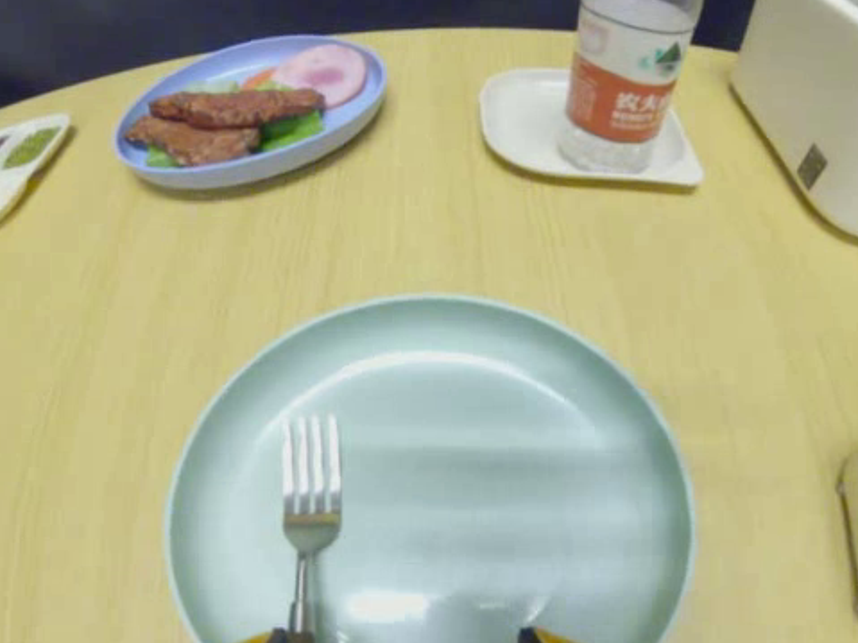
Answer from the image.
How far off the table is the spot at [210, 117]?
around 3.5 cm
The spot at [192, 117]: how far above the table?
around 3.3 cm
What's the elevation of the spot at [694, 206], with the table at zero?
around 0.0 cm
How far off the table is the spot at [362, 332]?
around 2.1 cm
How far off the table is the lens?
around 23.0 cm
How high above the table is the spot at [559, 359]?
around 2.0 cm
